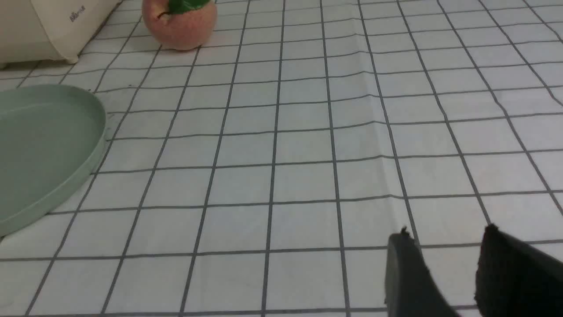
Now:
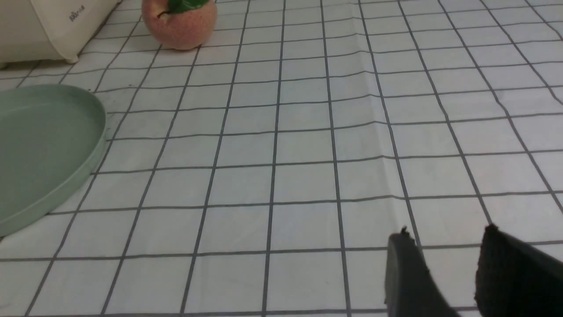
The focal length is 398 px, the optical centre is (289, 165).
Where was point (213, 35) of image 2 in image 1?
[213, 35]
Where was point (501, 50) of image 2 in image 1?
[500, 51]
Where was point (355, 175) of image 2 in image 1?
[354, 175]
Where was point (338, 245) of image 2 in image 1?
[337, 245]
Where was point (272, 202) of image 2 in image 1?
[272, 202]
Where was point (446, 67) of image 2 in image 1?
[445, 67]
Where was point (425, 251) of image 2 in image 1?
[424, 250]
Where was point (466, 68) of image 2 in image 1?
[465, 68]
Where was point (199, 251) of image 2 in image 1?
[198, 250]
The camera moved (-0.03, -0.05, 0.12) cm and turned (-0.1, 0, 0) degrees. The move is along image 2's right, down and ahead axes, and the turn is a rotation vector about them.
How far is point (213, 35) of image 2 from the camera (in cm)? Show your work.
Match in image 1: (213, 35)
Lens distortion: small
Without the rotation = (213, 35) rotated by (0.1, 0, 0) degrees = (213, 34)
Disparity in y = 34 − 35 = -1 px, too small to triangulate
Depth ≈ 47.5 cm
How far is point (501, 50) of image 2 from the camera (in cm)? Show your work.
Match in image 1: (500, 51)
Lens distortion: small
Without the rotation = (500, 51) rotated by (0.1, 0, 0) degrees = (500, 50)
Disparity in x = 500 − 501 = -1 px, too small to triangulate
Depth ≈ 39.2 cm
